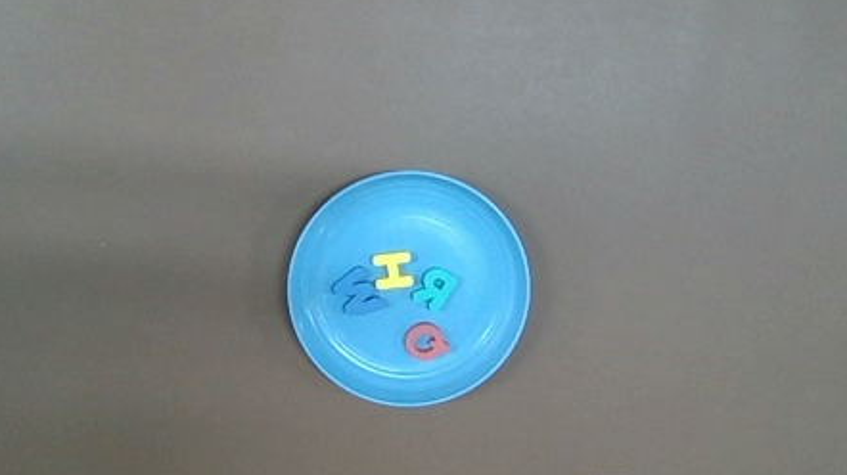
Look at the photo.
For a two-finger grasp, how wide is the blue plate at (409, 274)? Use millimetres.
Approx. 196 mm.
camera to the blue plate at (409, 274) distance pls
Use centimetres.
Approx. 61.5 cm.
